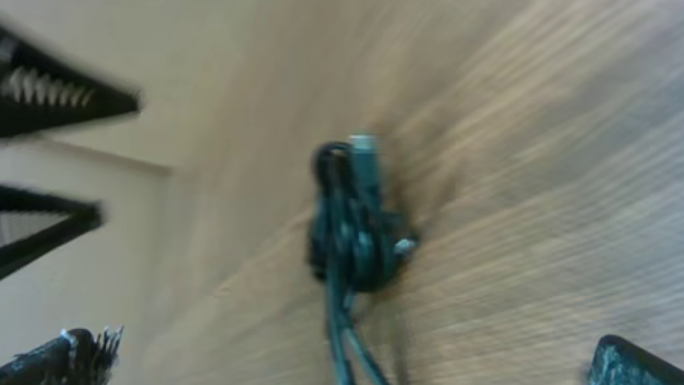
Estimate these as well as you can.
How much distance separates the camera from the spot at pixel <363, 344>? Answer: 11.8 inches.
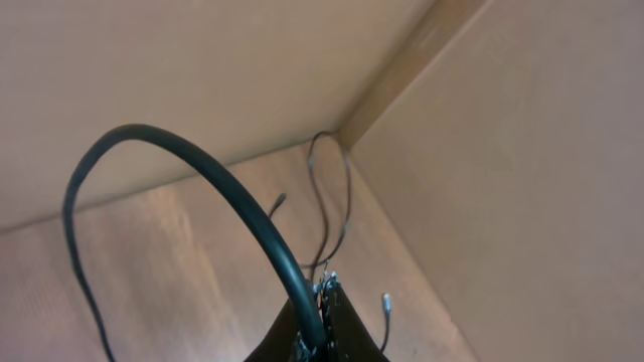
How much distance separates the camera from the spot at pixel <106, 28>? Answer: 11.1 inches.
